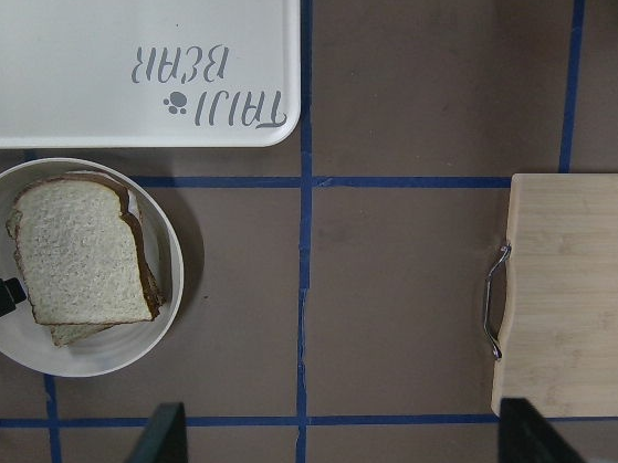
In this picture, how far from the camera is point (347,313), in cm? About 49.6 centimetres.
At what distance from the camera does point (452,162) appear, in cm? About 47.1 centimetres.
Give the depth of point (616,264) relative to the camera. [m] About 0.479 metres.
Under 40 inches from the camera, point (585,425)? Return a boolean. True
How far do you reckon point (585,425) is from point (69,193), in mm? About 544 millimetres.
